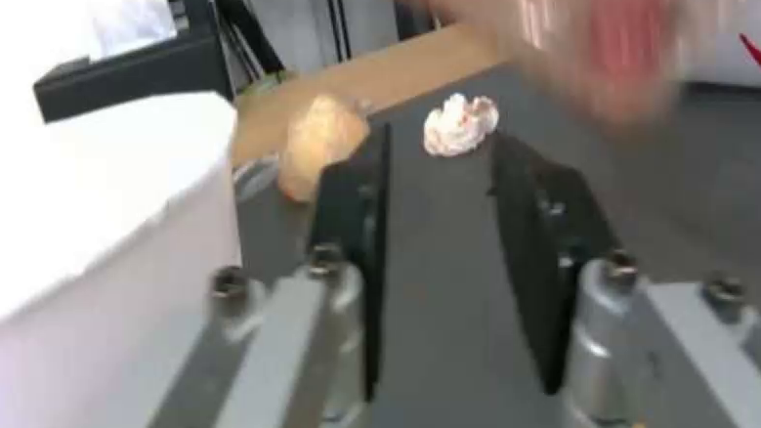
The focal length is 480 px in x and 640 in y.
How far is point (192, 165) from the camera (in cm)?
30.5
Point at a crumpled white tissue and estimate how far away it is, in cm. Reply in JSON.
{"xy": [461, 122], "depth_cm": 40.1}
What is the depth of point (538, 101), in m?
0.462
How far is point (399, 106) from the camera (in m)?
0.534
